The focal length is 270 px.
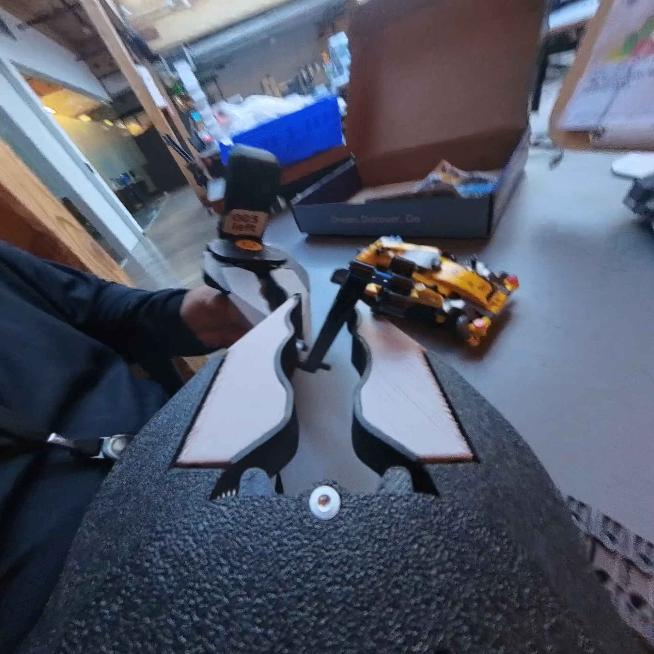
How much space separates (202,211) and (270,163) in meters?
5.051

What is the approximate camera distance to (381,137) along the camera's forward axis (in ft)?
1.854

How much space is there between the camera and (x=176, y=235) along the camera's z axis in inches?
156.22

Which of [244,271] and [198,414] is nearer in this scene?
[198,414]

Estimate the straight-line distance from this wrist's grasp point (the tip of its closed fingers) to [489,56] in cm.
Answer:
54.4

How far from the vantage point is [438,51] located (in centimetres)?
46.7

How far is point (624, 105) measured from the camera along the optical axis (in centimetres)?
27.7

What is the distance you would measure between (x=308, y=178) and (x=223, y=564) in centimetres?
80.7

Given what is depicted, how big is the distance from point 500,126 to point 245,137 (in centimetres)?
50.0

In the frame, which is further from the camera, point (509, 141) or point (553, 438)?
point (509, 141)

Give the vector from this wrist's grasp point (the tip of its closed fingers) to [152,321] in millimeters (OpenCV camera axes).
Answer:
(-223, 6, 197)

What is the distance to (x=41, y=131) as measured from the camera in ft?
10.890

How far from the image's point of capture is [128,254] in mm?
4014

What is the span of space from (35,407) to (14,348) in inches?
2.20

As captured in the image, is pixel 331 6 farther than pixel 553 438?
Yes

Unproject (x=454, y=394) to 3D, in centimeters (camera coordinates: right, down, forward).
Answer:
(3.7, 2.0, 8.0)

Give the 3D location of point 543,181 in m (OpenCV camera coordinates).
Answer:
(0.313, -0.212, 0.398)

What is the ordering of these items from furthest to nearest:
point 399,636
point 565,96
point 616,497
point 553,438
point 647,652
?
1. point 565,96
2. point 553,438
3. point 616,497
4. point 647,652
5. point 399,636

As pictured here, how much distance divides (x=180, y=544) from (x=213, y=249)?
239mm

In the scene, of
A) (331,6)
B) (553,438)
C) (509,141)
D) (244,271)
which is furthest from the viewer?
(331,6)

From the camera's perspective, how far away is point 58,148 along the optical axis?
11.462 ft

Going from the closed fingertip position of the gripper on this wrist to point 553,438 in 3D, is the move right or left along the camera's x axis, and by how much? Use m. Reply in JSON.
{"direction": "right", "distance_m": 0.141}

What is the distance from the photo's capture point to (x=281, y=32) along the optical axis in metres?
4.859

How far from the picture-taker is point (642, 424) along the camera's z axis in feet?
0.529

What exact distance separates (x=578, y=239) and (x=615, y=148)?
100mm

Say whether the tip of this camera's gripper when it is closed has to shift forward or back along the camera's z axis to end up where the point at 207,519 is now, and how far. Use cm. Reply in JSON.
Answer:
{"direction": "back", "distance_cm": 10.4}

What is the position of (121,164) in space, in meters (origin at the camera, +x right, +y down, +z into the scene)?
(-3.711, -2.942, 4.953)
